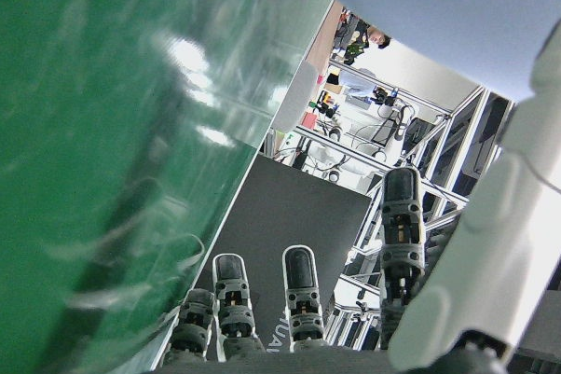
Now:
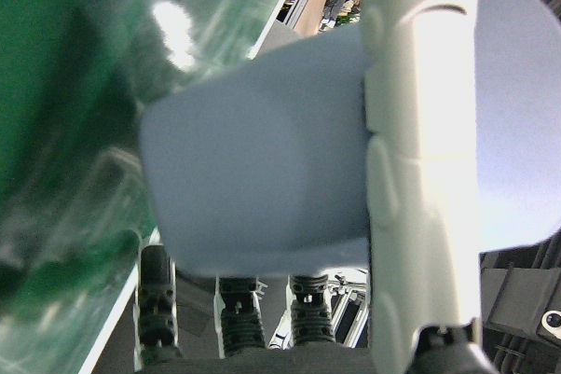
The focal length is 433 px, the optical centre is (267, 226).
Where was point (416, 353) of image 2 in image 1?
on the gripper
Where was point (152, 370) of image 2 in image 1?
on the gripper
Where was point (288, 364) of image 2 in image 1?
on the gripper
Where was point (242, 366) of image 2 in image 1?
on the gripper
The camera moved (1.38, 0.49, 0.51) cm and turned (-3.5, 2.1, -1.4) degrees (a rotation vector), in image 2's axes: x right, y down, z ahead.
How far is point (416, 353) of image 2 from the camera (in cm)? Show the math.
Match in image 1: it moves with the camera, so can't triangulate
Depth ≈ 7.4 cm
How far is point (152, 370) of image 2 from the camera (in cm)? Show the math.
Match in image 1: it moves with the camera, so can't triangulate
Depth ≈ 9.2 cm
